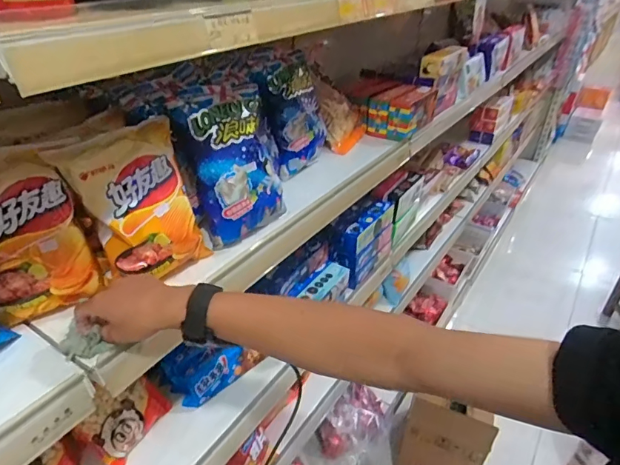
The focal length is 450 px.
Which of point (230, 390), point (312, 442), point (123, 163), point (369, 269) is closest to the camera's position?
point (123, 163)

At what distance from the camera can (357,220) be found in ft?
3.771

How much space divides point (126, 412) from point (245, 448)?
29.3cm

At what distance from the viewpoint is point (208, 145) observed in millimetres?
629

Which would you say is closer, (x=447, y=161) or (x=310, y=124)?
(x=310, y=124)

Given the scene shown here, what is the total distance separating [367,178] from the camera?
0.995m

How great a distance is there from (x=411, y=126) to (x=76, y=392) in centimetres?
93.9

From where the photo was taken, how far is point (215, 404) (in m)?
0.843

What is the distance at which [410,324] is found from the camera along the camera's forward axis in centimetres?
42.1

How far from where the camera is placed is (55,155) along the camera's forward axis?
514 mm

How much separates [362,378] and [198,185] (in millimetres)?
372

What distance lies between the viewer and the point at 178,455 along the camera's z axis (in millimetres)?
770

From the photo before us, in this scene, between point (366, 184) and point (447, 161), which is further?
point (447, 161)

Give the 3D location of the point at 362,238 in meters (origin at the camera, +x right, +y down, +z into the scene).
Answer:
(0.126, 0.015, 1.080)

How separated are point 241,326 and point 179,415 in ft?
1.601

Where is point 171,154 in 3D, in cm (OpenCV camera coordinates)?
(-18.6, -10.5, 59.3)

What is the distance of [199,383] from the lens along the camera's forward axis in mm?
845

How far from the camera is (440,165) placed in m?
1.725

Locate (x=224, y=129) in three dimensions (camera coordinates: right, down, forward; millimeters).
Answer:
(-123, -149, 638)

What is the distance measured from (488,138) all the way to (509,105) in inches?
12.71

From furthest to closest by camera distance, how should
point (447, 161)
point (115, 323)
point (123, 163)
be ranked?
point (447, 161) → point (123, 163) → point (115, 323)

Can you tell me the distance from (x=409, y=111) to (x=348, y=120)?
15.5 cm

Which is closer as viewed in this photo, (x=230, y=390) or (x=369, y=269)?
(x=230, y=390)
